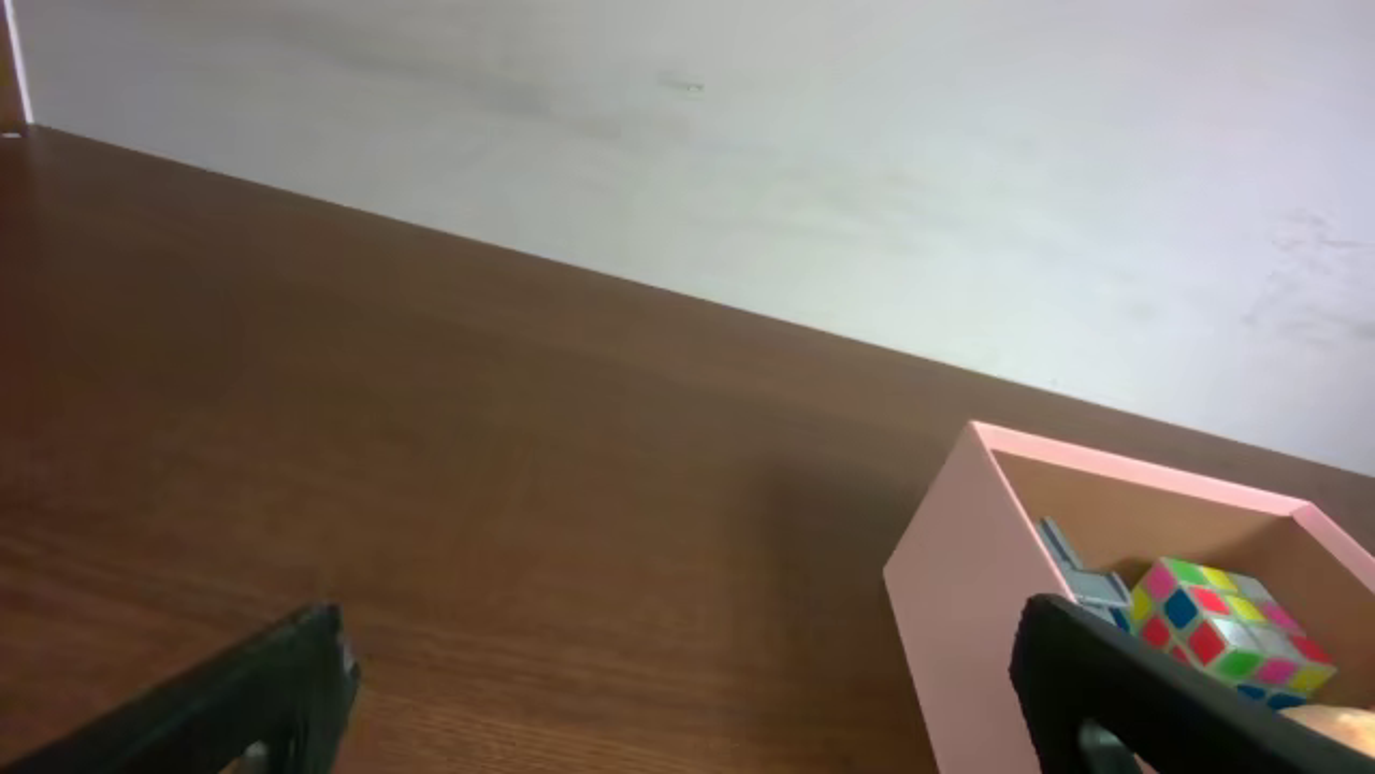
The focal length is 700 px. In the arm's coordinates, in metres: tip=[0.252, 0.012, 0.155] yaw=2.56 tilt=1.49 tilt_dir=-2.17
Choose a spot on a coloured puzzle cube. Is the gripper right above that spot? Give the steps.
Coloured puzzle cube: pixel (1206, 615)
Where the gripper would land: below the picture
Gap right in the picture ≈ 0.277 m
Gap up in the picture ≈ 0.158 m
Picture right, in the arm's axes = (cos(yaw), sin(yaw)) = (cos(2.56), sin(2.56)) = (-0.836, 0.549)
Picture up, in the arm's axes = (-sin(yaw), cos(yaw)) = (-0.549, -0.836)
Move = gap right × picture right + gap up × picture up = 0.277 × (-0.836, 0.549) + 0.158 × (-0.549, -0.836) = (-0.318, 0.020) m
Target = tip + move = (0.252, 0.012) + (-0.318, 0.020) = (-0.066, 0.032) m
Length of the move = √((-0.318)² + 0.020²) = 0.319 m
Lined up (within 0.02 m)? 0.319 ≥ 0.02, so no
